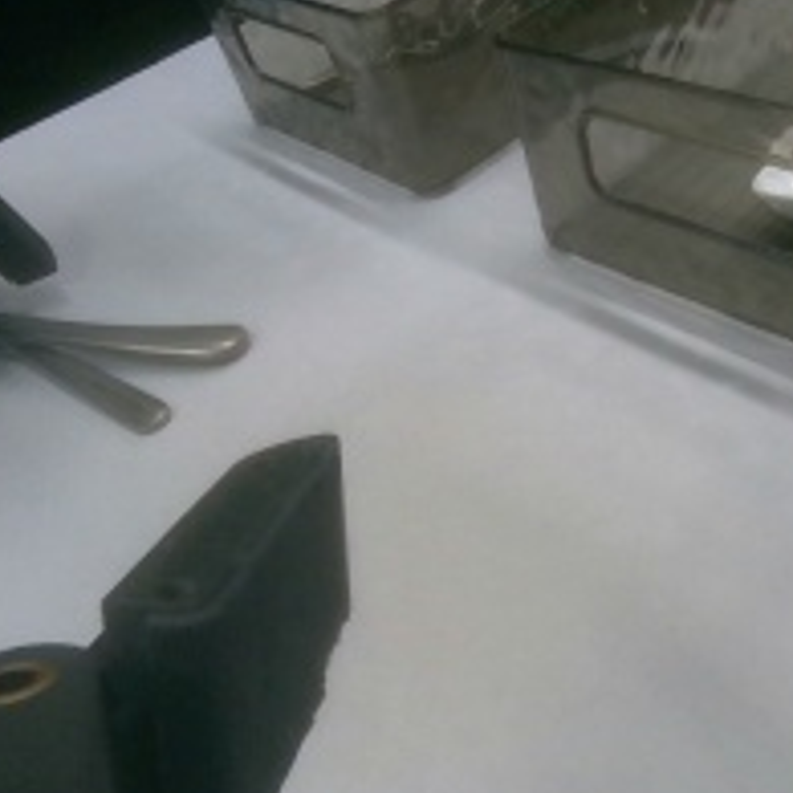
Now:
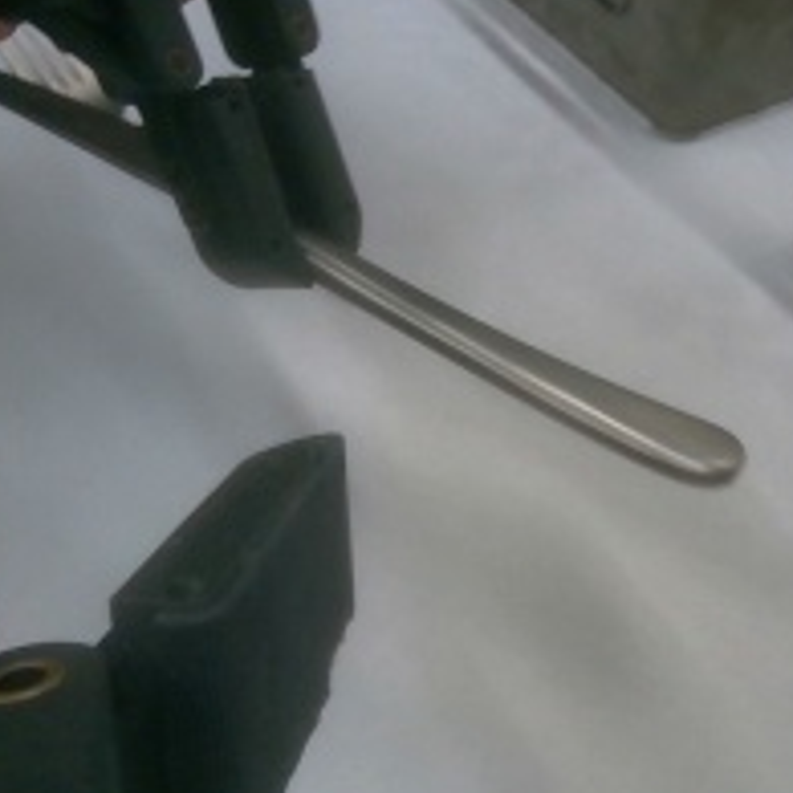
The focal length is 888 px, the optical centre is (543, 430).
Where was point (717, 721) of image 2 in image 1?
[512, 644]
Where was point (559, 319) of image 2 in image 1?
[350, 370]
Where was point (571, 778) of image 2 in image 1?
[393, 727]
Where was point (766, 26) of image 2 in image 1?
[469, 80]
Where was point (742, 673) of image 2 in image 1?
[529, 599]
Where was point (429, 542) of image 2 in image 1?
hidden
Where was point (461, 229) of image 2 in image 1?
[261, 327]
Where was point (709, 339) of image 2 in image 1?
[478, 345]
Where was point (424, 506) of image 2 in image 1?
hidden
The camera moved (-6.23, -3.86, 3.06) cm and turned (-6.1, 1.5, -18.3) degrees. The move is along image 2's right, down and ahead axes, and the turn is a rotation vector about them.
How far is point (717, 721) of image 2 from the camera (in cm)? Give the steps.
Same point in image 1: (512, 644)
Lens distortion: small
Corrected for the turn = (512, 644) rotated by (6.1, -1.5, 18.3) degrees = (440, 524)
Parallax in x = 440 - 717 = -277 px
Pixels from centre = 440 - 543 = -103 px
Depth = (focal length * move right - pixels from centre * move ahead) / parallax = (888 * (-6.23) - (-103) * 3.06) / (-277) = (-5532.24 - (-315.18)) / (-277) = -5217.06 / (-277) = 18.8 cm
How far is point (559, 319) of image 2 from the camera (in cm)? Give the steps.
Same point in image 1: (350, 370)
Lens distortion: small
Corrected for the turn = (350, 370) rotated by (6.1, -1.5, 18.3) degrees = (367, 212)
Parallax in x = 367 - 559 = -192 px
Pixels from centre = 367 - 543 = -176 px
Depth = (focal length * move right - pixels from centre * move ahead) / parallax = (888 * (-6.23) - (-176) * 3.06) / (-192) = (-5532.24 - (-538.56)) / (-192) = -4993.68 / (-192) = 26.0 cm
